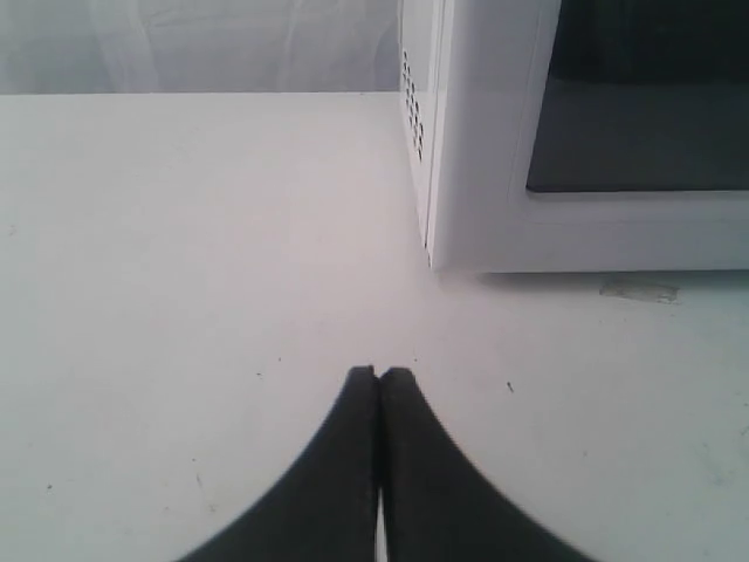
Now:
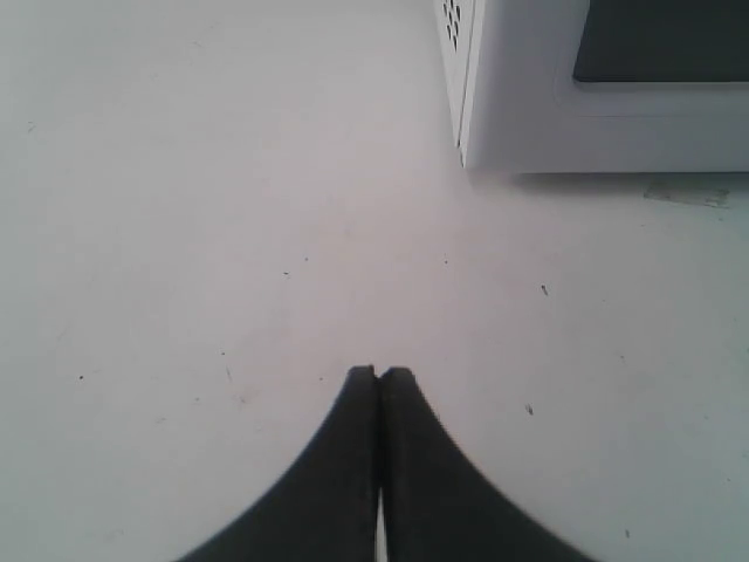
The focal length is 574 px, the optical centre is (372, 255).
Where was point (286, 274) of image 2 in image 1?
[259, 374]
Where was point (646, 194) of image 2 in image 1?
[603, 292]
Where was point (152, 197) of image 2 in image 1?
[129, 298]
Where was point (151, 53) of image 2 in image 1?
[134, 157]
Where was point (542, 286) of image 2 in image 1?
[508, 383]
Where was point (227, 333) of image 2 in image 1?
[198, 437]
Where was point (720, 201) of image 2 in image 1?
[671, 298]
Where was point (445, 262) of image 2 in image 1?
[415, 360]
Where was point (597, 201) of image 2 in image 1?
[557, 299]
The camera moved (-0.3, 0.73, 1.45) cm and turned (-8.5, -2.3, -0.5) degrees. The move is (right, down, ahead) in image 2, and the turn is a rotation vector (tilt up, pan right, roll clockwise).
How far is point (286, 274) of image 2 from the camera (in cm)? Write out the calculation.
Match in image 1: (259, 374)
Lens distortion: small
With the camera's turn undone = (259, 374) rotated by (8.5, 2.3, 0.5) degrees = (284, 286)
Disparity in y = 286 - 274 = 12 px
Pixels from centre = 286 - 255 = 31 px
Depth = (focal length * move down - pixels from centre * move ahead) / disparity = (574 * 0.73 - 31 * 1.45) / 12 = (419.02 - 44.95) / 12 = 374.07 / 12 = 31.2 cm
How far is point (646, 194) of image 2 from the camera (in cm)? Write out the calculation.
Match in image 1: (603, 292)
Lens distortion: small
With the camera's turn undone = (603, 292) rotated by (8.5, 2.3, 0.5) degrees = (631, 209)
Disparity in x = 631 - 646 = -15 px
Pixels from centre = 631 - 372 = 259 px
Depth = (focal length * move right - pixels from centre * move ahead) / disparity = (574 * (-0.3) - 259 * 1.45) / (-15) = (-172.2 - 375.55) / (-15) = -547.75 / (-15) = 36.5 cm
